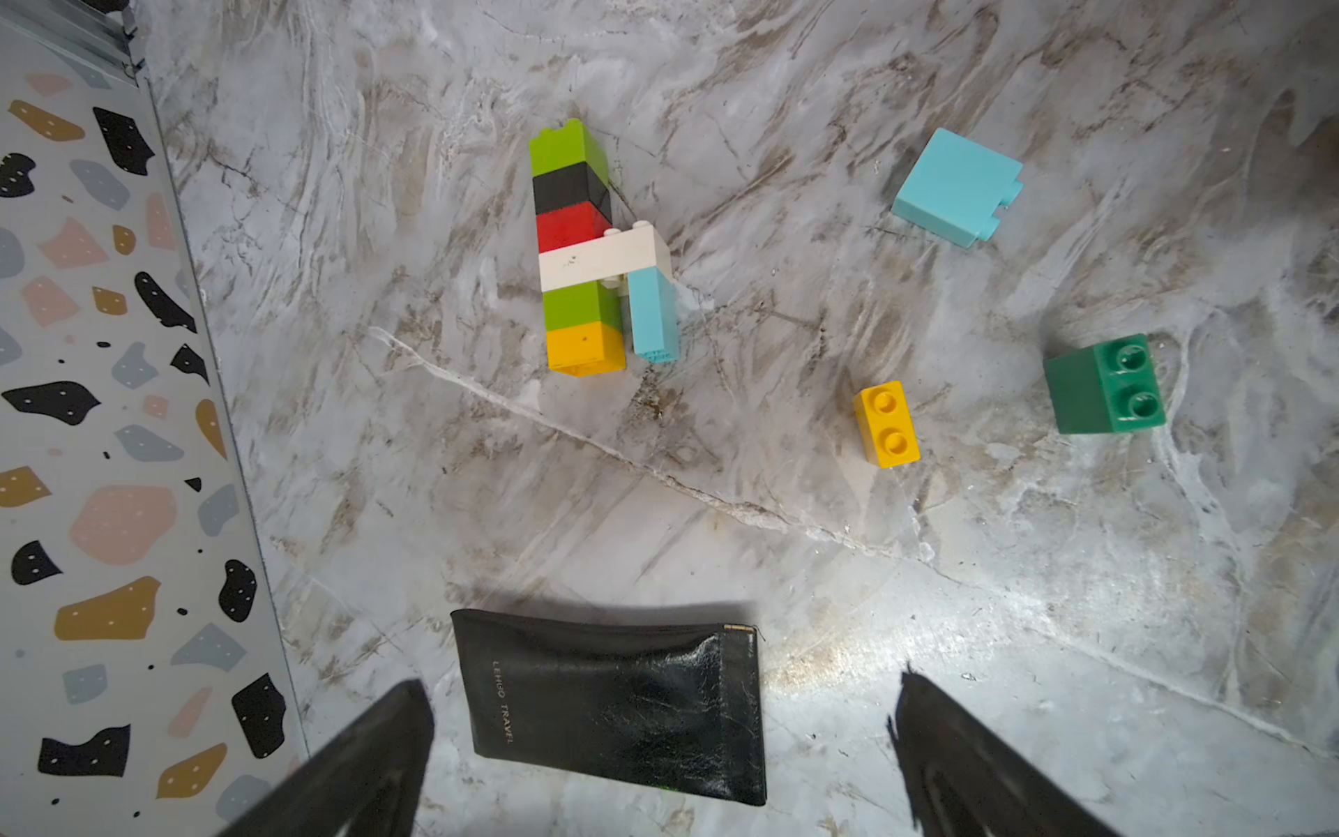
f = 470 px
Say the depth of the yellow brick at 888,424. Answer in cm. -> Approximately 19.5 cm
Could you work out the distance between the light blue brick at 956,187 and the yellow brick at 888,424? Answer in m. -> Approximately 0.107 m
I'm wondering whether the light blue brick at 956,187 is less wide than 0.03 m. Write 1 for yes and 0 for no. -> 0
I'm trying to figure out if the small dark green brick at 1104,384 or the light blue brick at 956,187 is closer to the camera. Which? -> The small dark green brick
